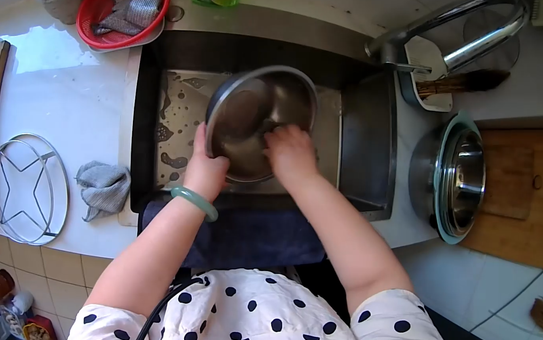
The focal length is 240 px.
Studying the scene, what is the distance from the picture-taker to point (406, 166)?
1.785ft

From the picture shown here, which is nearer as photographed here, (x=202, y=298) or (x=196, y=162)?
(x=202, y=298)

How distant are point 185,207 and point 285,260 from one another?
0.235m

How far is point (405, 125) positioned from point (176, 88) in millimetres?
592

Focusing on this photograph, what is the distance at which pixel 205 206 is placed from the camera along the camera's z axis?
314mm

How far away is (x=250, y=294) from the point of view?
310 millimetres

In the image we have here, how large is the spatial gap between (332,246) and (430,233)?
1.293 ft

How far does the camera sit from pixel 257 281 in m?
0.328

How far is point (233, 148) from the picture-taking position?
455 millimetres

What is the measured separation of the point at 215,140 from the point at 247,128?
101 mm

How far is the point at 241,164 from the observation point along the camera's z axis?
468mm

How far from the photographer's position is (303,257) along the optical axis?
0.462 meters

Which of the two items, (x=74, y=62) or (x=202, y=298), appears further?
(x=74, y=62)

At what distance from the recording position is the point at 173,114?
22.80 inches

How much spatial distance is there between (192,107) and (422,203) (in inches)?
24.86

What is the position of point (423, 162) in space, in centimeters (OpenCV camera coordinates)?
(35.2, -1.5, 48.0)

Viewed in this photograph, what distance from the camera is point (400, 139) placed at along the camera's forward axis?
0.533m

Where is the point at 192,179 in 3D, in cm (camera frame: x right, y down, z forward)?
(-10.7, 1.4, 31.8)

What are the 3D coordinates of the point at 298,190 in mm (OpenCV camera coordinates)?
(41, 31, 370)

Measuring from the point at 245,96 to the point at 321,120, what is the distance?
0.281m
